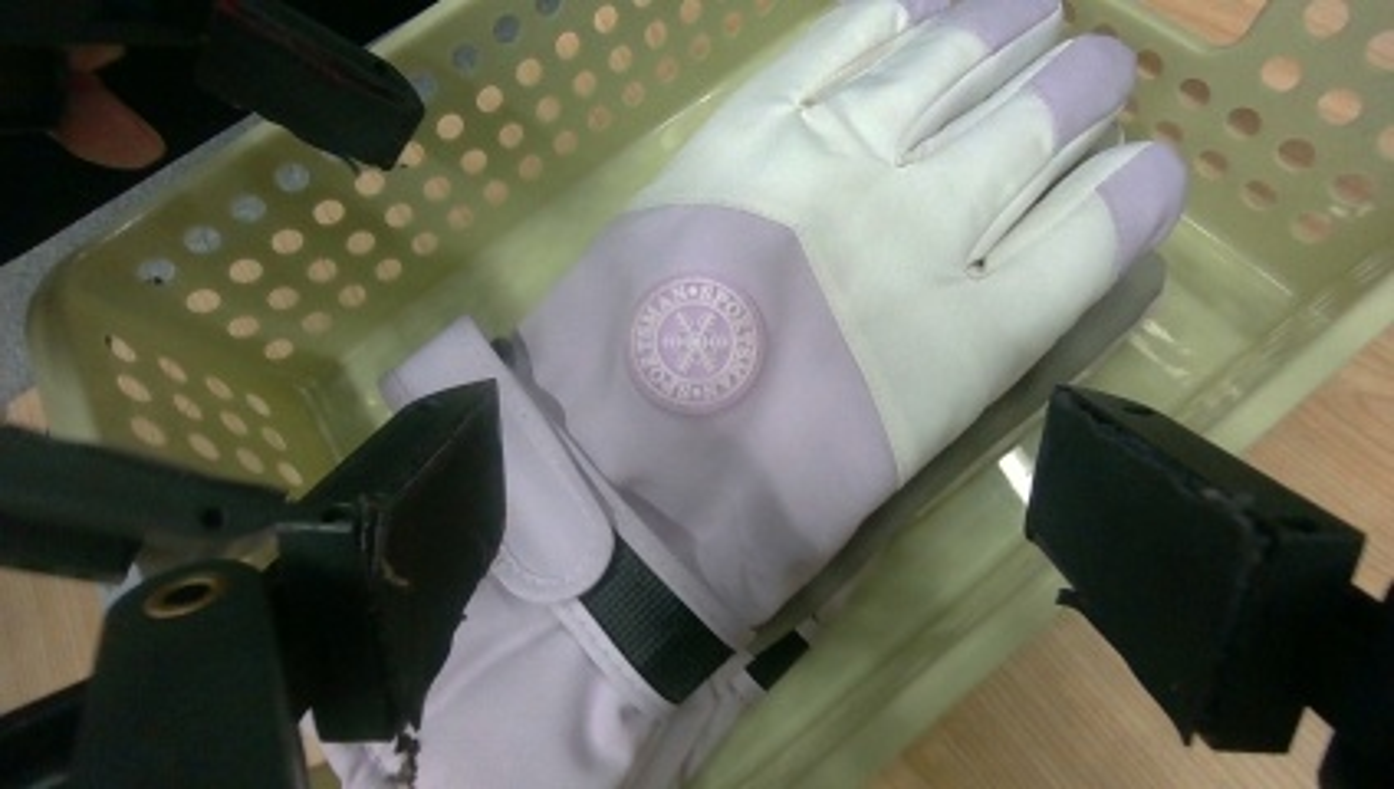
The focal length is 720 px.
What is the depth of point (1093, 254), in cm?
15.2
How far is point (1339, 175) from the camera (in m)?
0.178
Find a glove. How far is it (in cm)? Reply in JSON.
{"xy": [879, 235], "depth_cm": 15.6}
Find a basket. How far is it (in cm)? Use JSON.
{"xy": [225, 323], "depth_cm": 22.0}
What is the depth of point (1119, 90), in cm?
17.4
